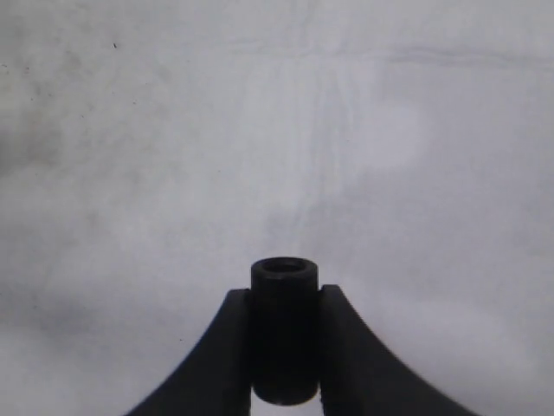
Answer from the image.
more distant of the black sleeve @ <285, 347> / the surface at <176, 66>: the surface at <176, 66>
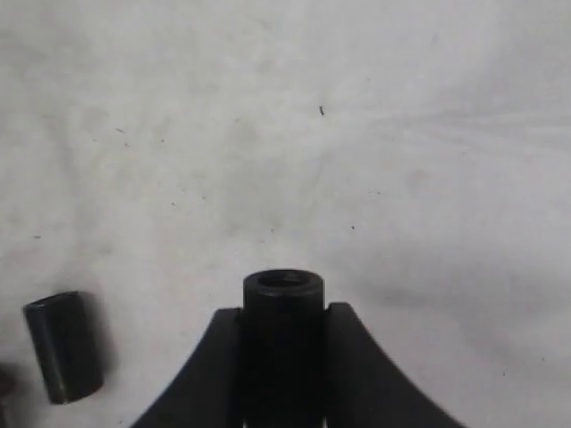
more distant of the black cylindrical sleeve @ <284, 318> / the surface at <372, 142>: the surface at <372, 142>
